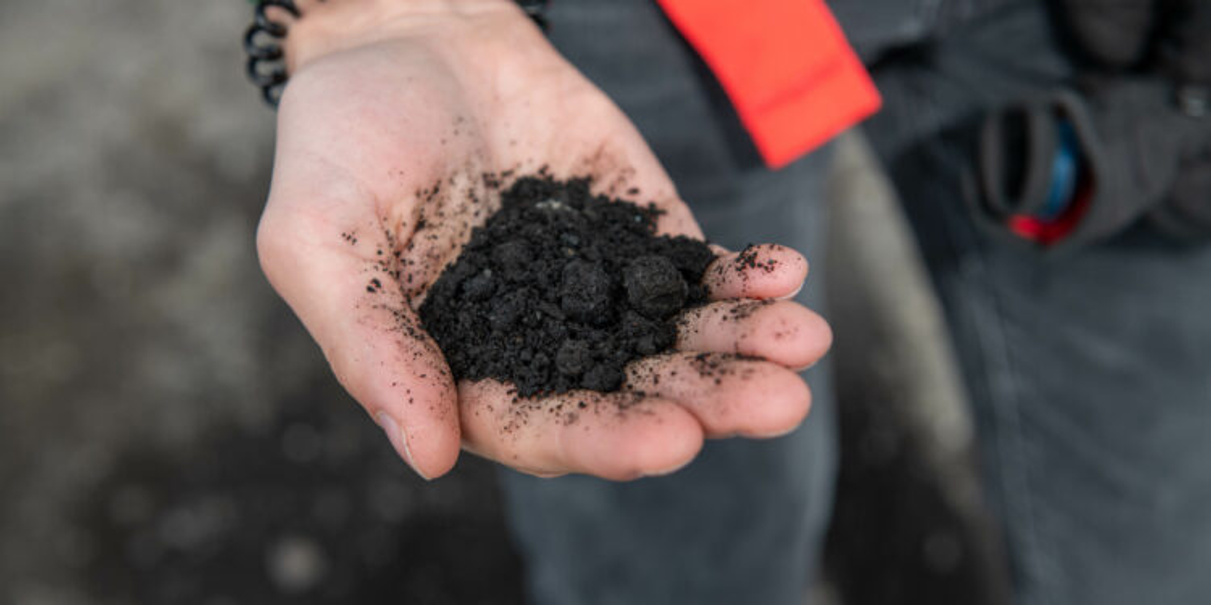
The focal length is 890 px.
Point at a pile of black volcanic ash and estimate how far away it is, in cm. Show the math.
Pixel: (562, 289)
Edge pixels: (423, 321), (711, 254)
Size in the image = sqrt((711 - 423)^2 + (321 - 254)^2) = 296 px
True size ≈ 7.2 cm
Distance = focal length * true size / size in the image = 890 * 7.2 / 296 = 21.6 cm
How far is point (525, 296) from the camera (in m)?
0.22
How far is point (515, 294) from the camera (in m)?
0.22
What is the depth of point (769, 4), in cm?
25.2
